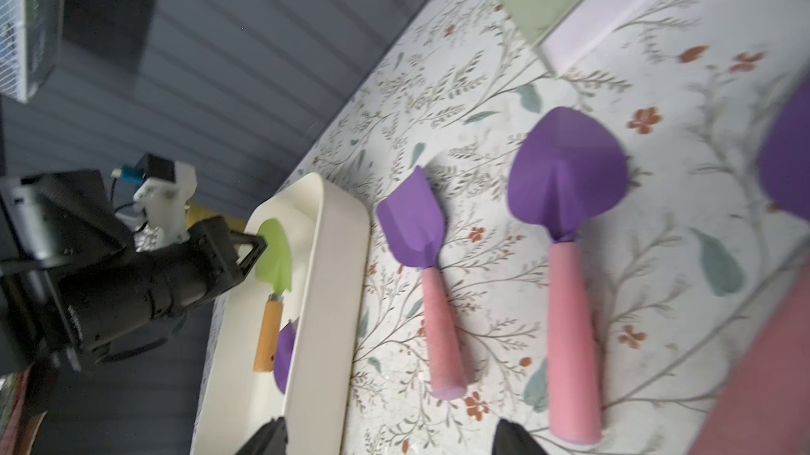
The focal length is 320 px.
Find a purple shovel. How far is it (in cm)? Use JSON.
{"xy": [409, 212], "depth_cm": 32.5}
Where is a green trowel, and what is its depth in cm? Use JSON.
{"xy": [273, 266], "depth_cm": 40.2}
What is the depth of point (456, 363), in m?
0.23
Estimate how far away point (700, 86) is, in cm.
18.2
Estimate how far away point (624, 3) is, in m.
0.22
